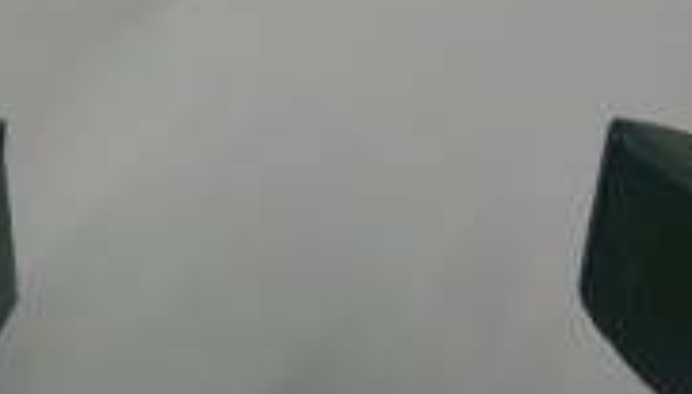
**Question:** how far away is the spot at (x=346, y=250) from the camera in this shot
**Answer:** The camera sees the spot at (x=346, y=250) at a depth of 153 mm.

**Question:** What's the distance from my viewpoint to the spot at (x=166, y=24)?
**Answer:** Seen from the camera, the spot at (x=166, y=24) lies at a depth of 188 mm.

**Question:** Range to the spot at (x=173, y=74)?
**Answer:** Measured from the camera, the spot at (x=173, y=74) is 179 mm away.

